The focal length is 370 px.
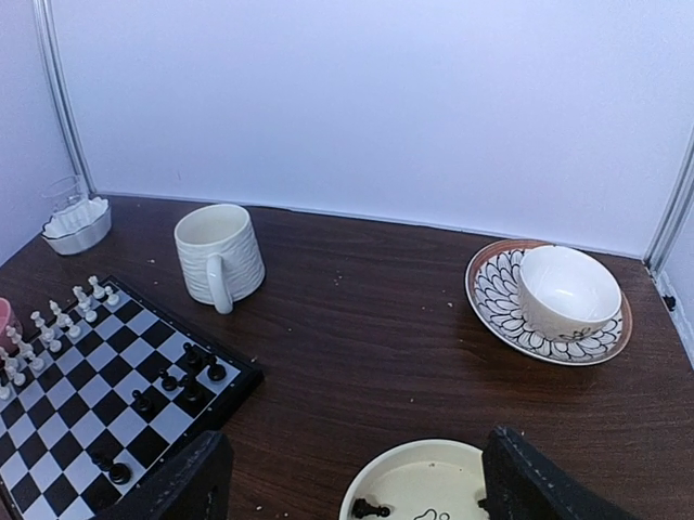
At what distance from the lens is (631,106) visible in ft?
1.26

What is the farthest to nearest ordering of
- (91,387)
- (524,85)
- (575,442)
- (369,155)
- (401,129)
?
(369,155) → (401,129) → (524,85) → (91,387) → (575,442)

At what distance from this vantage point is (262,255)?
0.49 m

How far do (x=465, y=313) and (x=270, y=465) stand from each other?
0.26m

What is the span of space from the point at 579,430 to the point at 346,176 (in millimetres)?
467

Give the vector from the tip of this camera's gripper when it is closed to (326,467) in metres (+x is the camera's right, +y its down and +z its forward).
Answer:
(-0.022, 0.115, 0.170)

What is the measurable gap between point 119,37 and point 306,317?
1.993 ft

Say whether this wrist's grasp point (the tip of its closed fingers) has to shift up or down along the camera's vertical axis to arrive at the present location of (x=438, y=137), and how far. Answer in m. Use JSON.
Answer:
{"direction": "up", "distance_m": 0.225}

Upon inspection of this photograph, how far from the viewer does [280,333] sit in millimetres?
379

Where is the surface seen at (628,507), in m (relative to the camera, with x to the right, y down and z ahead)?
(0.235, 0.213, 0.199)

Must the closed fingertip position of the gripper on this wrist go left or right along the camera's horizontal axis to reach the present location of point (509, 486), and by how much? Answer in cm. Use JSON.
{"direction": "right", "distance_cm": 3.9}

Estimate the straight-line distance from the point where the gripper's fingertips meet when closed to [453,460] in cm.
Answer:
19.9

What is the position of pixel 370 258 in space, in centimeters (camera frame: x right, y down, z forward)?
(2.4, 0.2, 48.5)

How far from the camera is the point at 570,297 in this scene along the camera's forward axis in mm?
362

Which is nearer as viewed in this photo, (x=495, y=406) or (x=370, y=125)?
(x=495, y=406)

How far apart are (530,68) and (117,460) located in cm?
62.9

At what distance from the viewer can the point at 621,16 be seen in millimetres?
321

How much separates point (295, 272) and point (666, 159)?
0.58 meters

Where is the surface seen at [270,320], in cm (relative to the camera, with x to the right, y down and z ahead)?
(-9.0, 7.0, 39.5)

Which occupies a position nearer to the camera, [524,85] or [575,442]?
[575,442]

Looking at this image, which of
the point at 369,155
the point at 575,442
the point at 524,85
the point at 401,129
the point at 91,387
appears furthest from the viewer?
the point at 369,155

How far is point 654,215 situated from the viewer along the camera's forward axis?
0.46 meters

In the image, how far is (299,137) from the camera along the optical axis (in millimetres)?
545

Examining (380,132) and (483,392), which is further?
(380,132)

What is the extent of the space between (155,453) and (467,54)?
1.837 feet

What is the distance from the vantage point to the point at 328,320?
1.299ft

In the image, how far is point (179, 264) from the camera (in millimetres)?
476
